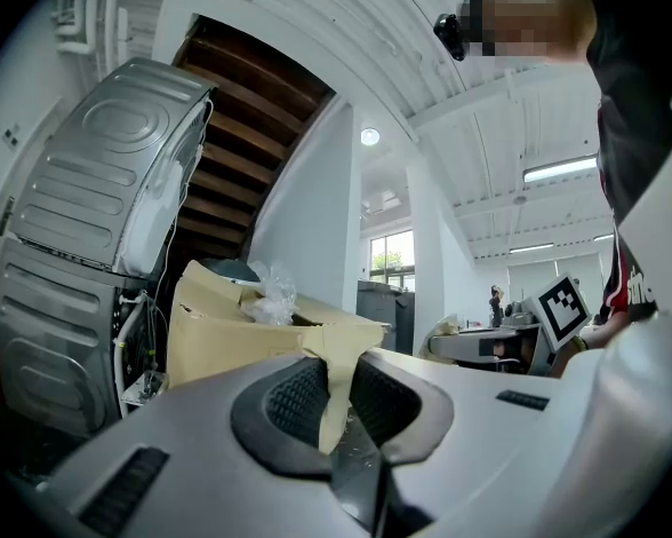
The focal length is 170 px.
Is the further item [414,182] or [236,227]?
[236,227]

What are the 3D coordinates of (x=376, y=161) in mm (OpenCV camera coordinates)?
(534, -1390, 2001)

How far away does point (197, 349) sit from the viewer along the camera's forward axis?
219mm

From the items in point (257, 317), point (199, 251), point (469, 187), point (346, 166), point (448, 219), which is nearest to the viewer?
point (257, 317)

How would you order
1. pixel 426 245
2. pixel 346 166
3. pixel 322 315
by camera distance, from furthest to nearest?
pixel 426 245, pixel 346 166, pixel 322 315

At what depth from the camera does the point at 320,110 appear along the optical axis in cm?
113.3

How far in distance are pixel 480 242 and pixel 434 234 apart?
12.385ft

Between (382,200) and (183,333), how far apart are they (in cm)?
300.2

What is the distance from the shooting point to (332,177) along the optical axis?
3.449 feet

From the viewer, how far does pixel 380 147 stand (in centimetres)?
175.9

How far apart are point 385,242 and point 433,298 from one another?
240.6 centimetres

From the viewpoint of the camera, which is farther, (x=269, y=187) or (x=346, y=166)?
(x=269, y=187)

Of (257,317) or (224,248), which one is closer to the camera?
(257,317)

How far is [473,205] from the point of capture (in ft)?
8.169

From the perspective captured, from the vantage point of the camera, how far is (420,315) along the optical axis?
4.300ft

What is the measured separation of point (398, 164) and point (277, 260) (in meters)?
1.933

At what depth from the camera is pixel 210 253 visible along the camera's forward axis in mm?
1803

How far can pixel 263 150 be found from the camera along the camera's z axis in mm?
1264

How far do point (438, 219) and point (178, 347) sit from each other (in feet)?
5.605

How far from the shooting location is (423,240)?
1.416 metres

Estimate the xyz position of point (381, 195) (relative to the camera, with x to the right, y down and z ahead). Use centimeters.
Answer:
(73.4, -119.3, 261.9)

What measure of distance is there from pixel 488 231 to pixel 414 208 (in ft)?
11.319

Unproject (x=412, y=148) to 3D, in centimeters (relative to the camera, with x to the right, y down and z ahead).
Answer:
(75.9, -119.2, 142.3)
